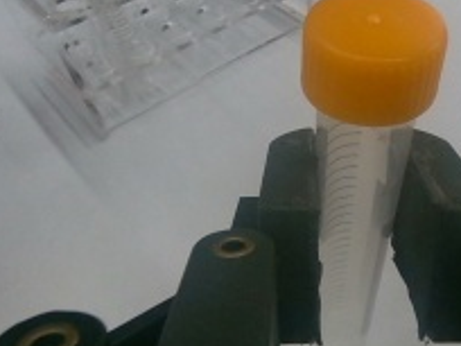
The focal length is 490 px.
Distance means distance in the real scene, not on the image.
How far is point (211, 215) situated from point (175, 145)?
5.3 centimetres

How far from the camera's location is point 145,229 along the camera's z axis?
238mm

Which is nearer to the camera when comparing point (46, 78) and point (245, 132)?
point (245, 132)

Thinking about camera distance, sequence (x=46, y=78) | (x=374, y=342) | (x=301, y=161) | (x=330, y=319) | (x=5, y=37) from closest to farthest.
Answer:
1. (x=301, y=161)
2. (x=330, y=319)
3. (x=374, y=342)
4. (x=46, y=78)
5. (x=5, y=37)

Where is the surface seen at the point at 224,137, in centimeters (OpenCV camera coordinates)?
(-0.2, -1.9, 26.9)

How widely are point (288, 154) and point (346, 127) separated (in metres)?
0.020

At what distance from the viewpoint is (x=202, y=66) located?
30.2cm

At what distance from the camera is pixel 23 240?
246 mm

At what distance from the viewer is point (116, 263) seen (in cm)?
22.9

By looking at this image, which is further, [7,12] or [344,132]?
[7,12]

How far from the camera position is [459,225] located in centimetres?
6.8

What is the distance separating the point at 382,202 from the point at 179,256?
6.30 inches

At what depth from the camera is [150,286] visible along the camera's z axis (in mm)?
218

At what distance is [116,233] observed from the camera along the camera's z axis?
0.239 metres

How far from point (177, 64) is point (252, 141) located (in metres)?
0.066

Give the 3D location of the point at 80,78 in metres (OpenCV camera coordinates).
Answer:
(-0.071, -0.046, 0.257)

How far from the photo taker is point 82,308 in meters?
0.216
